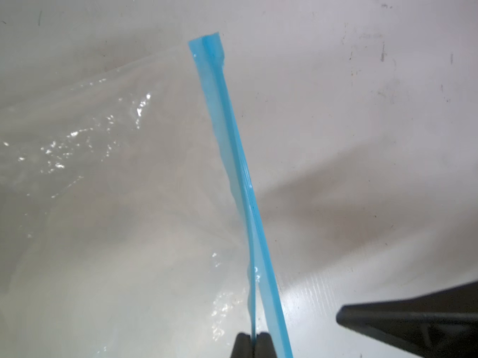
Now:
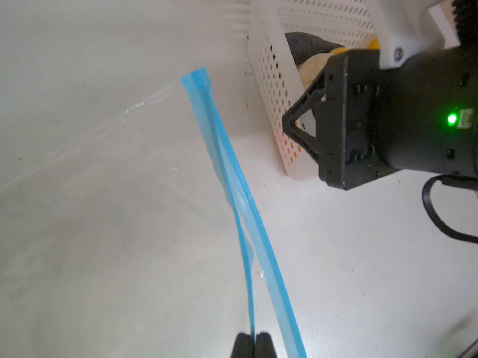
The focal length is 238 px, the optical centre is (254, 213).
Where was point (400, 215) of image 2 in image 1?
[442, 146]
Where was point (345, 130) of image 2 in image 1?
moved
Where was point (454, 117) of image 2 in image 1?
out of view
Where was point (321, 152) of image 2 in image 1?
moved
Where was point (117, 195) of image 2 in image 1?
[54, 114]
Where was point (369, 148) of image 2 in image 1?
moved
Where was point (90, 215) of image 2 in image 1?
[16, 142]
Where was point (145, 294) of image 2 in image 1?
[107, 247]
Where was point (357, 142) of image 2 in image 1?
moved
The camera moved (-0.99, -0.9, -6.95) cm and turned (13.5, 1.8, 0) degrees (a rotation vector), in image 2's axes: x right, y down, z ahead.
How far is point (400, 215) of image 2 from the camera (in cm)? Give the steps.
Same point in image 1: (442, 146)
Lens distortion: small
Without the rotation = (442, 146) rotated by (-13.5, -1.8, 0) degrees = (424, 205)
Parallax in x = 424 - 400 = 24 px
Pixels from centre = 424 - 254 = 170 px
Depth = (focal length * move right - pixels from centre * move ahead) / parallax = (238 * (-0.99) - 170 * (-6.95)) / 24 = (-235.62 - (-1181.5)) / 24 = 945.88 / 24 = 39.4 cm
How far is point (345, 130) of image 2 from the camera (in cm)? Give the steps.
Same point in image 1: it moved, so can't triangulate
Depth by eye ~ 12.6 cm
